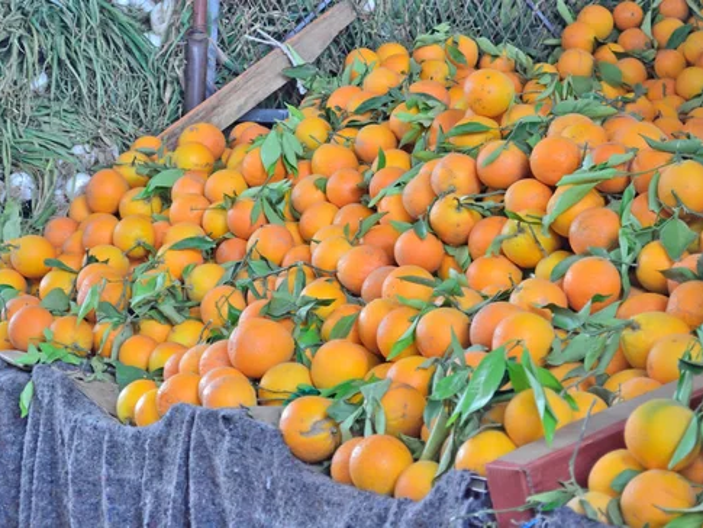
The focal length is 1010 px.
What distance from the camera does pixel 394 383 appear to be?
4.80 ft

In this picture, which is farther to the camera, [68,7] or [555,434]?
[68,7]

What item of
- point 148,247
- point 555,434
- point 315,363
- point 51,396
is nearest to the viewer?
point 555,434

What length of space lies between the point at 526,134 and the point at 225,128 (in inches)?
46.3

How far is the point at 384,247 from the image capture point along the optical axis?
1.94 m

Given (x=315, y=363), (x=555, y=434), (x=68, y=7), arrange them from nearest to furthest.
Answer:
(x=555, y=434) < (x=315, y=363) < (x=68, y=7)

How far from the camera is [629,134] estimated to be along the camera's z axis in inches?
73.0

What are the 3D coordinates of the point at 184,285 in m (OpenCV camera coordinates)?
(-0.35, 0.04, 2.14)

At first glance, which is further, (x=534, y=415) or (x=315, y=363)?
(x=315, y=363)

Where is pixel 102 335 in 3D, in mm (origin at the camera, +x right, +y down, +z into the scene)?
(-519, 149, 2087)

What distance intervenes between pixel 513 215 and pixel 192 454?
2.17 ft

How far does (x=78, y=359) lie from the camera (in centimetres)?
206

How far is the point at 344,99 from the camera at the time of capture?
250 centimetres

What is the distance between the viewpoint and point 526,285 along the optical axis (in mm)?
1549

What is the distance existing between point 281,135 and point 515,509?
1473mm

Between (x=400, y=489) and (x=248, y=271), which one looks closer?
(x=400, y=489)

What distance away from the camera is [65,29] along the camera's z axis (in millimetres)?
2854

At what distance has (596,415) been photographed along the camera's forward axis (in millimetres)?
1213

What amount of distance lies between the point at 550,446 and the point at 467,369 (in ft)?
0.76

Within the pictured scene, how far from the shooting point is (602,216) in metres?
1.62

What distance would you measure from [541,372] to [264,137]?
140 cm

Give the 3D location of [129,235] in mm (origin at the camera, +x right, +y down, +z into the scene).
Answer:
(-517, -66, 2337)

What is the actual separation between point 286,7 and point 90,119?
655 millimetres
